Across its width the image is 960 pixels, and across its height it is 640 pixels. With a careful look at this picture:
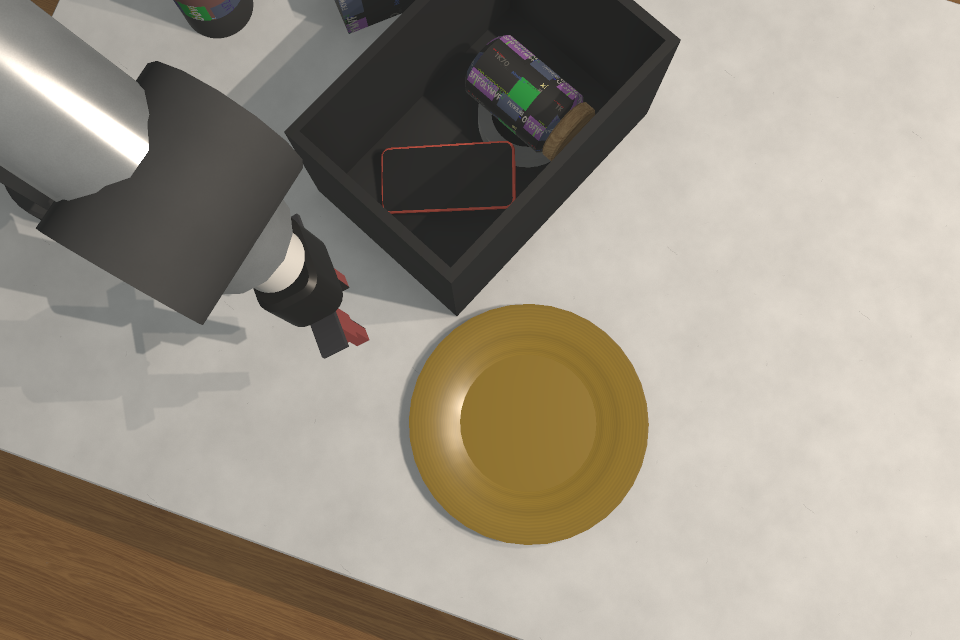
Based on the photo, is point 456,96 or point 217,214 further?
point 456,96

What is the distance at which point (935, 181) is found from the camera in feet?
3.14

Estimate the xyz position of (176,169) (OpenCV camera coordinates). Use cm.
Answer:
(-16.1, -8.0, 47.9)

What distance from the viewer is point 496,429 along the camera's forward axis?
91.2cm

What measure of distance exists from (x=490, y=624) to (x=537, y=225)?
0.40 metres

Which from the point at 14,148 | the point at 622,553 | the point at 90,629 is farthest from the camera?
the point at 90,629

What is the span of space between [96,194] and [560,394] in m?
0.54

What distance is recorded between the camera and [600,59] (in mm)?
927

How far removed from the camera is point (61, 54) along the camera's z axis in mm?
457

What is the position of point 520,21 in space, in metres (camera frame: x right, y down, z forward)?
(0.044, -0.326, 0.985)

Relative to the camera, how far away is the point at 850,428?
91.5cm

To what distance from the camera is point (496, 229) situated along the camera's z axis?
2.543 ft

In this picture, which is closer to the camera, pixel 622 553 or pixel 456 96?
pixel 622 553

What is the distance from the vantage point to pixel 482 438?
911 mm

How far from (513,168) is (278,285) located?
0.36 m

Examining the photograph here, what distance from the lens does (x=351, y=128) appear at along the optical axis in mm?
879

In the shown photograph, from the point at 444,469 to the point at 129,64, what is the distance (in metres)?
0.56
